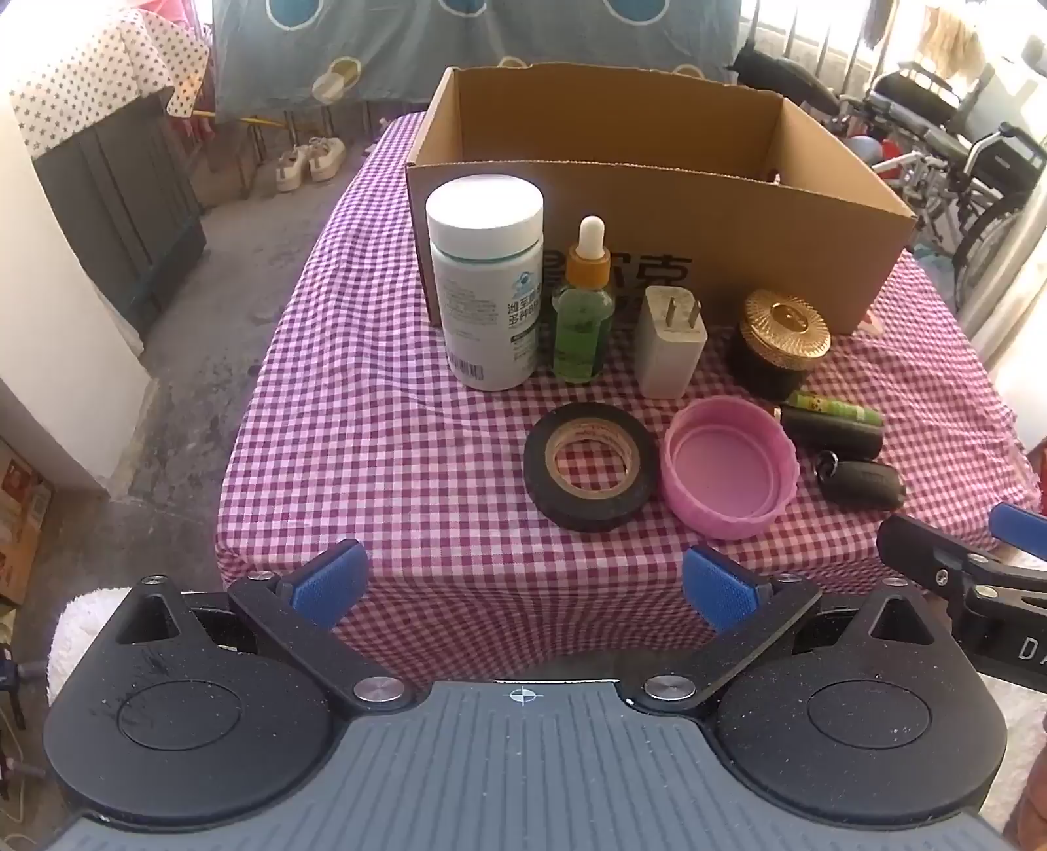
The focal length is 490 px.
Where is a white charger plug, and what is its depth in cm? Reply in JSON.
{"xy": [670, 342], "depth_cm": 22.9}
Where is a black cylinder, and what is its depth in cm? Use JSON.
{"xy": [832, 429], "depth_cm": 23.4}
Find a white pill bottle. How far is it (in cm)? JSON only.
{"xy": [488, 287], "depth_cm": 20.6}
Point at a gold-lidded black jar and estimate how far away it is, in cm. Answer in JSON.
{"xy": [782, 342], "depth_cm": 23.7}
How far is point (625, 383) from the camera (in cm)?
27.2
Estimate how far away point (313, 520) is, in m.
0.222
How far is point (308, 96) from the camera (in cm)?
124.1
